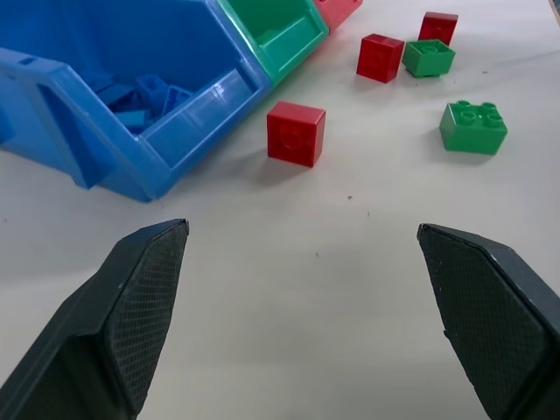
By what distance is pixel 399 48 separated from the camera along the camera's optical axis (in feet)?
0.975

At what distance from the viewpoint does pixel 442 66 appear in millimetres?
305

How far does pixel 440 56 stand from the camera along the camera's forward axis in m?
0.299

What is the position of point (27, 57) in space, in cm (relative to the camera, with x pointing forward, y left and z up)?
(16.1, 11.9, 7.2)

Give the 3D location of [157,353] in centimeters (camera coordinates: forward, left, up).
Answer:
(7.8, 2.8, -3.3)

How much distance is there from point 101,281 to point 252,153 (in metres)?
0.174

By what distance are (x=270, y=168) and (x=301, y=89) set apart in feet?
0.369

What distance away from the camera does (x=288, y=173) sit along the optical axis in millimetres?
216

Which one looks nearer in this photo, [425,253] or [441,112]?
[425,253]

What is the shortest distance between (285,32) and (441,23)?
171 mm

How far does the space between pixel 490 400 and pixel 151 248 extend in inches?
3.03

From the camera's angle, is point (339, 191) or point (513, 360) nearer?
point (513, 360)

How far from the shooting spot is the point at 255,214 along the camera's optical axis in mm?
191

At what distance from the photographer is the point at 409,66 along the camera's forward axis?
317 mm

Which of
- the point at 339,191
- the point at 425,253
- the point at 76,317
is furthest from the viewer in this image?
the point at 339,191

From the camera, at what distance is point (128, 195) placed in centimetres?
19.8

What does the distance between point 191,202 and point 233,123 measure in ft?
0.175

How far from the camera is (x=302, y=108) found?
211mm

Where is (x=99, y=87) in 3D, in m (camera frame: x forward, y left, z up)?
(0.246, 0.129, 0.089)

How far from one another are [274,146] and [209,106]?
4.8 cm

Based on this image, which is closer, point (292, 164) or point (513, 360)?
point (513, 360)

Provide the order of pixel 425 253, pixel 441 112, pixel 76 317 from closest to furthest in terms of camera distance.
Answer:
pixel 76 317 < pixel 425 253 < pixel 441 112

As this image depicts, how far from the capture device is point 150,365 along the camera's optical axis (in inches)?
2.90
